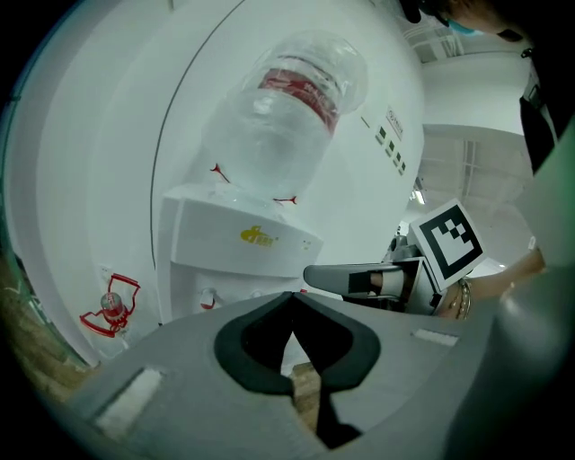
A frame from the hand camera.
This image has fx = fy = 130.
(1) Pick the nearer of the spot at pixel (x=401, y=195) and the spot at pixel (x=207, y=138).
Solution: the spot at pixel (x=207, y=138)
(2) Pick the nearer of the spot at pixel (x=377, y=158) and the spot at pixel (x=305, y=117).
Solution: the spot at pixel (x=305, y=117)
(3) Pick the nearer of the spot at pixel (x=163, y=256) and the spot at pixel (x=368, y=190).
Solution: the spot at pixel (x=163, y=256)
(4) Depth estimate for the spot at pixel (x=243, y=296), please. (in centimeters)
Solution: 28 centimeters
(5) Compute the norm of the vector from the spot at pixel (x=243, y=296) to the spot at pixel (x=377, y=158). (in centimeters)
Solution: 91 centimeters
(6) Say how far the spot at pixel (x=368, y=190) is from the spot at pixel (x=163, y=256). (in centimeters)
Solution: 88 centimeters
